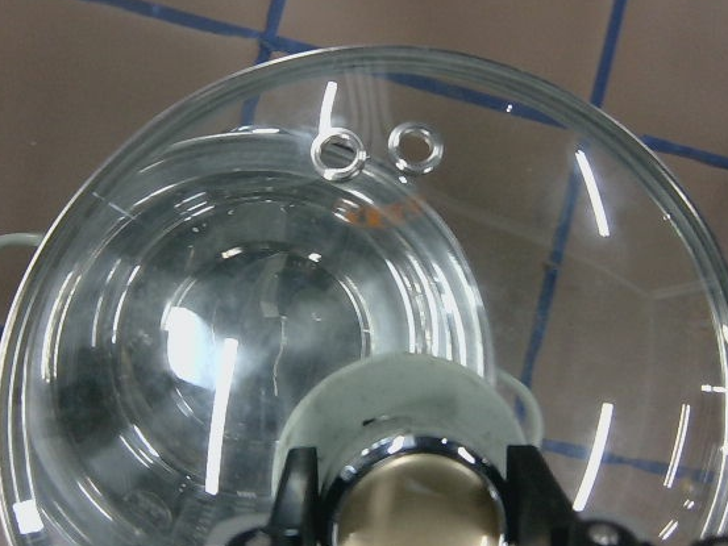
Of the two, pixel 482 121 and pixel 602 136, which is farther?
pixel 482 121

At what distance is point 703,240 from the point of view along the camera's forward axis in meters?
0.211

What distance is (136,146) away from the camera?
210mm

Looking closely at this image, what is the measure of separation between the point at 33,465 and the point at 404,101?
1.154 feet

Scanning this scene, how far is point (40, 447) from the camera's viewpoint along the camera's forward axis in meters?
0.206

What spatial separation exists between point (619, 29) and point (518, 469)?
45.3cm

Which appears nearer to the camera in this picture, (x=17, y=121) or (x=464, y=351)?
(x=464, y=351)

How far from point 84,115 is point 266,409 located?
28.6 centimetres

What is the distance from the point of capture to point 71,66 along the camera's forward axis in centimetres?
44.3

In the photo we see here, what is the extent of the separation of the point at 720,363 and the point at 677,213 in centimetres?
5.4

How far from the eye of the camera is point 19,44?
0.438 m

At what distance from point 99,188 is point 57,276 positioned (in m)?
0.033

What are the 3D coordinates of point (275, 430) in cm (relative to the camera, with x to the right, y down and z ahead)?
(-4.1, 7.4, 28.8)

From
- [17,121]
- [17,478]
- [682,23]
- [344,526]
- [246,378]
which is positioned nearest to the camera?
[344,526]

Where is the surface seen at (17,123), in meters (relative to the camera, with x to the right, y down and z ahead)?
(-0.252, -0.109, 0.442)

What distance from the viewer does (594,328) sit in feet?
1.600

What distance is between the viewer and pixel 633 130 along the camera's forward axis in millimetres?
493

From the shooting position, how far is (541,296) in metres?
0.484

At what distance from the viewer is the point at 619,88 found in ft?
1.605

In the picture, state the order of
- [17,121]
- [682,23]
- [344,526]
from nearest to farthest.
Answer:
[344,526], [17,121], [682,23]

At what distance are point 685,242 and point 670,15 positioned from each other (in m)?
0.369

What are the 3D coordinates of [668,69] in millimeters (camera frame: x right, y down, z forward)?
(251, -168, 493)
